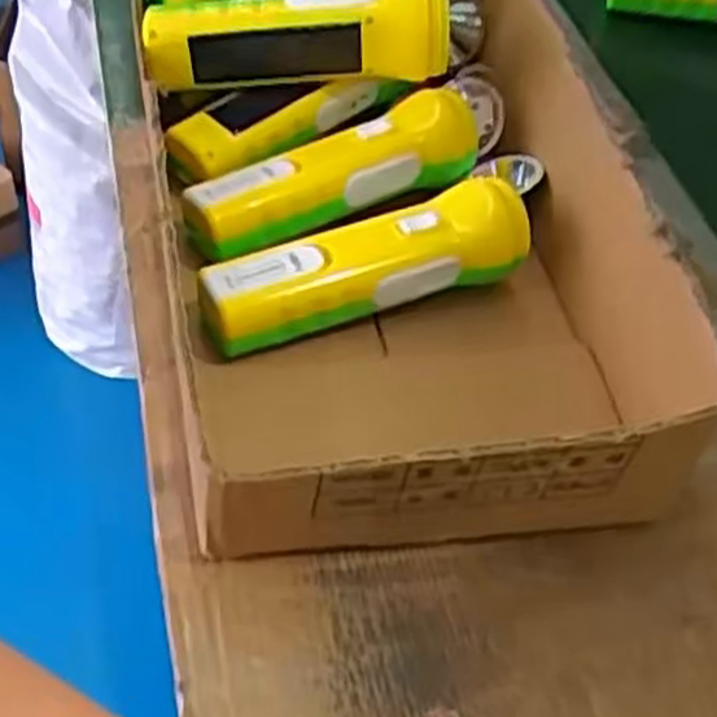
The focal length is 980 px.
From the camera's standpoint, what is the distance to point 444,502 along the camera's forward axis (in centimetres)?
39.1

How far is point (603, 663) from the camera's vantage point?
1.286 feet

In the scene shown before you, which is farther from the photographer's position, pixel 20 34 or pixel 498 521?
pixel 20 34

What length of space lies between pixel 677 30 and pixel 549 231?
32.0cm

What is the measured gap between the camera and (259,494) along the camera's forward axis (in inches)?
14.30

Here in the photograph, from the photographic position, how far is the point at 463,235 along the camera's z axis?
495 mm

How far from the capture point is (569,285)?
1.806ft

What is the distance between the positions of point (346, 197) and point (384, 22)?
9.3 cm

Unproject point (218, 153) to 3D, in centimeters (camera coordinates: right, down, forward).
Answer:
(-7.6, -10.9, 53.3)

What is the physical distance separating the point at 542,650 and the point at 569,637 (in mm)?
13

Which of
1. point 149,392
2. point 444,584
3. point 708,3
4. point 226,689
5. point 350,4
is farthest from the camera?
point 708,3

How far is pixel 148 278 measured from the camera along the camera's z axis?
1.658 ft

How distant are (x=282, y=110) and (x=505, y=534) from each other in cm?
27.4

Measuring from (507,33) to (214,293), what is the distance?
24.7 centimetres

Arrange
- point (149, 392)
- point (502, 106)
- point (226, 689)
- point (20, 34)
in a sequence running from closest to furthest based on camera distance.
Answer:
1. point (226, 689)
2. point (149, 392)
3. point (502, 106)
4. point (20, 34)

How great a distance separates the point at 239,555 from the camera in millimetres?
397

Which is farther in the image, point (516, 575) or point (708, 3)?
point (708, 3)

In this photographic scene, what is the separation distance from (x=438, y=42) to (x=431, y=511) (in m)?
0.276

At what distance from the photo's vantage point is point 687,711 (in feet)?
1.265

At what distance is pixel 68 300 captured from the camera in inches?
51.75

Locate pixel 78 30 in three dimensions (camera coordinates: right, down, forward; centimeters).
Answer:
(-31.5, -36.5, 110.5)

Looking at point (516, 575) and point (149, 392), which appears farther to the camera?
point (149, 392)

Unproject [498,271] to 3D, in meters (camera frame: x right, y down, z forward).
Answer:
(0.070, -0.043, 0.512)
